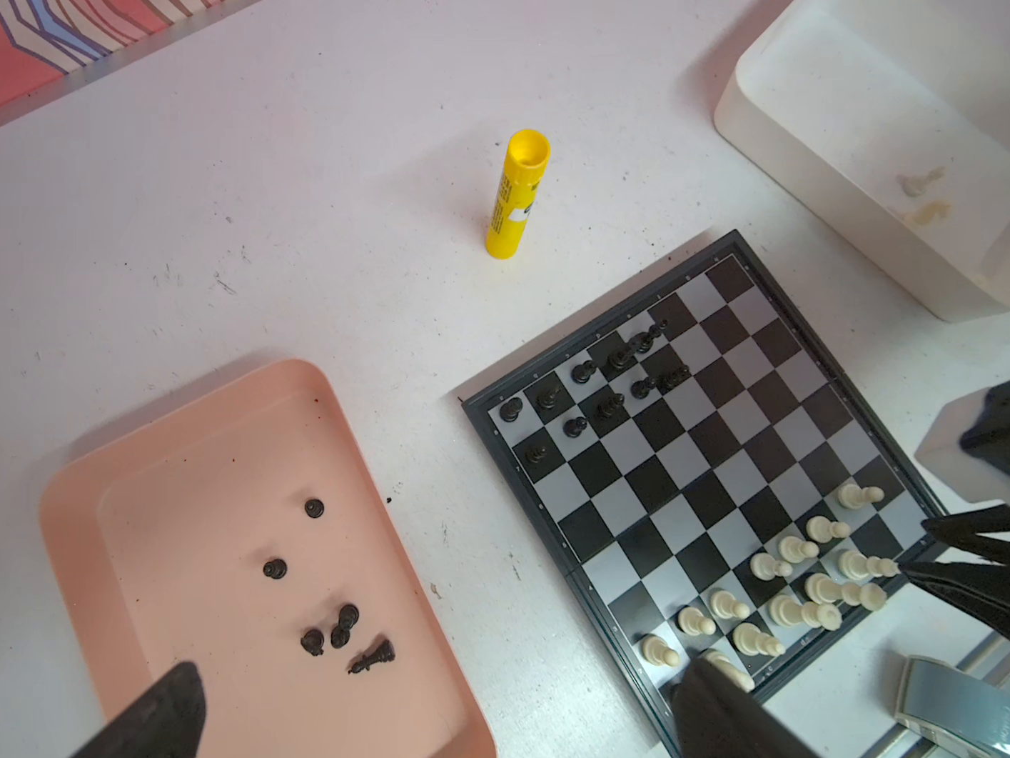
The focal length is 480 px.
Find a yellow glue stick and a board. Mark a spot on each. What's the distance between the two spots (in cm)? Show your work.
Yellow glue stick: at (529, 150), depth ≈ 29.0 cm
Board: at (687, 480), depth ≈ 32.3 cm
Difference across the image ≈ 22.1 cm
Depth difference = 32.3 − 29.0 = 3.3 cm
Total distance = √(difference across the image² + depth difference²) = √(22.1² + 3.3²) = 22.3 cm
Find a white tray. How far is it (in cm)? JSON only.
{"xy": [868, 93], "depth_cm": 41.8}
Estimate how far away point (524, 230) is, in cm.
34.6
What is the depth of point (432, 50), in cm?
41.3
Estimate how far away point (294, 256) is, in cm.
36.8
